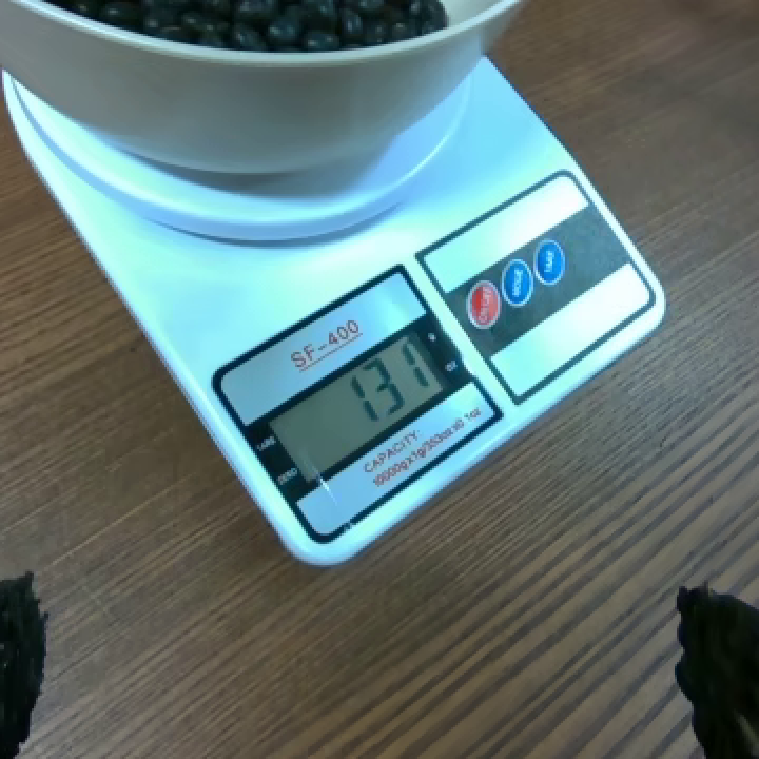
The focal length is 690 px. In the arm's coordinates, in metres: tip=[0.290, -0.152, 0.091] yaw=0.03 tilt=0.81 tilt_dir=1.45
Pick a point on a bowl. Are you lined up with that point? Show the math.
Bowl: at (209, 108)
Going straight down, the gripper lands at: (314, 624)
Gap right in the picture ≈ -0.032 m
Gap up in the picture ≈ 0.097 m
Picture right, in the arm's axes = (cos(yaw), sin(yaw)) = (cos(0.03), sin(0.03)) = (1.000, 0.030)
Picture up, in the arm's axes = (-sin(yaw), cos(yaw)) = (-0.030, 1.000)
Move = gap right · picture right + gap up · picture up = -0.032 · (1.000, 0.030) + 0.097 · (-0.030, 1.000) = (-0.035, 0.096) m
Goal = tip + move = (0.290, -0.152) + (-0.035, 0.096) = (0.255, -0.056) m
Distance to move = √((-0.035)² + 0.096²) = 0.102 m
Lined up (within 0.02 m)? 0.102 ≥ 0.02, so no
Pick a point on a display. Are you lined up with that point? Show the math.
Display: at (386, 386)
Going straight down, the gripper lands at: (314, 624)
Gap right in the picture ≈ 0.017 m
Gap up in the picture ≈ 0.066 m
Picture right, in the arm's axes = (cos(yaw), sin(yaw)) = (cos(0.03), sin(0.03)) = (1.000, 0.030)
Picture up, in the arm's axes = (-sin(yaw), cos(yaw)) = (-0.030, 1.000)
Move = gap right · picture right + gap up · picture up = 0.017 · (1.000, 0.030) + 0.066 · (-0.030, 1.000) = (0.015, 0.067) m
Goal = tip + move = (0.290, -0.152) + (0.015, 0.067) = (0.305, -0.085) m
Distance to move = √(0.015² + 0.067²) = 0.069 m
Lined up (within 0.02 m)? 0.069 ≥ 0.02, so no
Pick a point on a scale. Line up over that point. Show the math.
Scale: at (382, 298)
Going straight down, the gripper lands at: (314, 624)
Gap right in the picture ≈ 0.015 m
Gap up in the picture ≈ 0.093 m
Picture right, in the arm's axes = (cos(yaw), sin(yaw)) = (cos(0.03), sin(0.03)) = (1.000, 0.030)
Picture up, in the arm's axes = (-sin(yaw), cos(yaw)) = (-0.030, 1.000)
Move = gap right · picture right + gap up · picture up = 0.015 · (1.000, 0.030) + 0.093 · (-0.030, 1.000) = (0.012, 0.093) m
Goal = tip + move = (0.290, -0.152) + (0.012, 0.093) = (0.302, -0.059) m
Distance to move = √(0.012² + 0.093²) = 0.094 m
Already lined up (within 0.02 m)? 0.094 ≥ 0.02, so no
